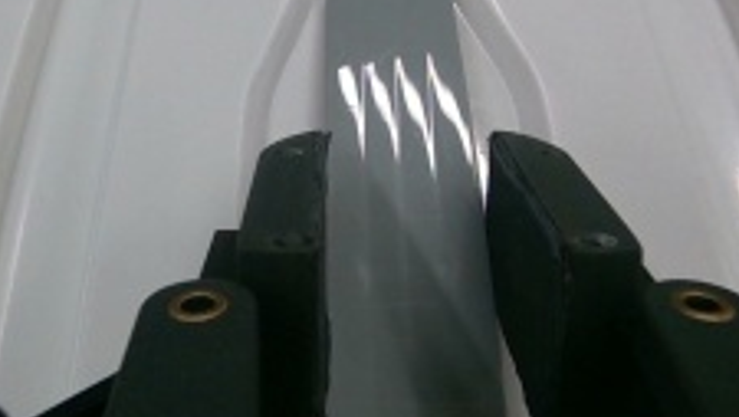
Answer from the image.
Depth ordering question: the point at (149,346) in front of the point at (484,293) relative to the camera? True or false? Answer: true
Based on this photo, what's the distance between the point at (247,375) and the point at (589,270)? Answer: Estimated: 3.6 cm.
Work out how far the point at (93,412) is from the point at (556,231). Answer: The distance is about 5.0 cm.
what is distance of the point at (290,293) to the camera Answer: Estimated at 7.6 cm.
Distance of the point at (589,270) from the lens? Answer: Looks like 7.4 cm.
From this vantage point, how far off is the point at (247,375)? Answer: Its depth is about 6.2 cm.
